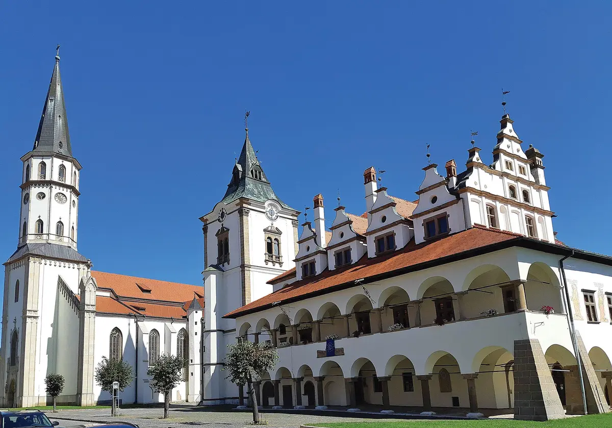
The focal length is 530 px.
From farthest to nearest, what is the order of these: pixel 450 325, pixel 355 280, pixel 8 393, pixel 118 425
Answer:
pixel 8 393 → pixel 355 280 → pixel 450 325 → pixel 118 425

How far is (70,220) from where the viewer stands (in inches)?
2483

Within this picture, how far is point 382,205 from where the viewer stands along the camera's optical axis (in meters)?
34.7

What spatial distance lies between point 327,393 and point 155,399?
3025 cm

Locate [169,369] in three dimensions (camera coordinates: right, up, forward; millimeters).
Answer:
(-9425, -10707, 36750)

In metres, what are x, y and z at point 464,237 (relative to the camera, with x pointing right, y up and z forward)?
(8.20, -1.24, 27.55)

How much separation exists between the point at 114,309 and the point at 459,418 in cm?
4634

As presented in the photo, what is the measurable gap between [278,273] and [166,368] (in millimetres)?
16872

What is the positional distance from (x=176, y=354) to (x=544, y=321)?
48.8 metres

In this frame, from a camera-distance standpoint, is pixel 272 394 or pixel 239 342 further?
pixel 272 394

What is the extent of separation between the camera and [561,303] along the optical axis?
2508cm

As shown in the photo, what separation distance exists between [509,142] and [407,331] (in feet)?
49.2

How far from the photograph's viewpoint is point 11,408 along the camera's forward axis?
168ft

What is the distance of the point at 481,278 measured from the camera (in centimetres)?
2828

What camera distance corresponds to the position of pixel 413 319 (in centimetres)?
2853

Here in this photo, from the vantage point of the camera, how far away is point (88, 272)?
60.6 meters

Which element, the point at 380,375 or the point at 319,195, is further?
the point at 319,195

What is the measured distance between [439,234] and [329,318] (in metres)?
8.89

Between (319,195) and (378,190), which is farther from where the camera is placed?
(319,195)

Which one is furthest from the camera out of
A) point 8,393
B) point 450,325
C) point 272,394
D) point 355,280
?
point 8,393

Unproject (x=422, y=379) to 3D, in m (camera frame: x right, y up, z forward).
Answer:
(5.80, -8.26, 26.70)

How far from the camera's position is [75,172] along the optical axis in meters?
66.1

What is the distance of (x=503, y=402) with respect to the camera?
2744cm
